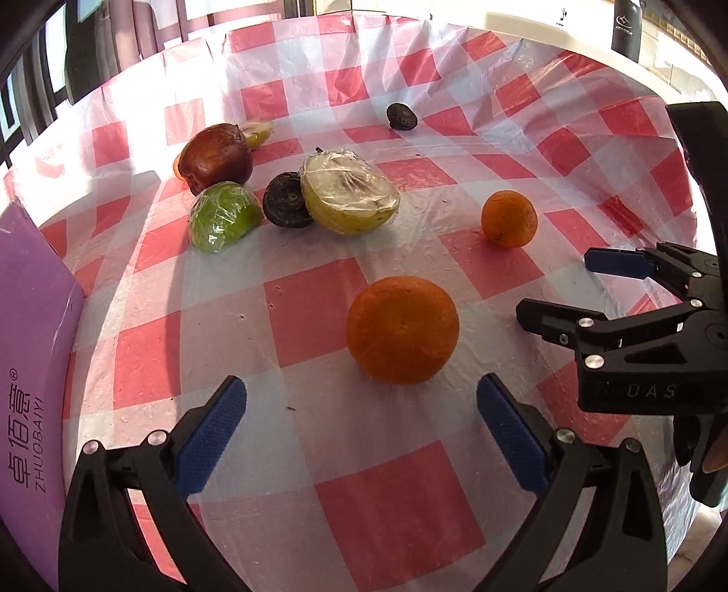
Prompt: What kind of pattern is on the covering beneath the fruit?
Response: Red and white checks

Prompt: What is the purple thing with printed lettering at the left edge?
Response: A box

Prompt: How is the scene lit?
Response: Bright sunlight with some shadows

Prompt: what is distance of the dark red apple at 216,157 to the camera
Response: In this image, the depth of the dark red apple at 216,157 is roughly 17.2 cm.

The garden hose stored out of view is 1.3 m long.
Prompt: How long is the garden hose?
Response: 1.3 m

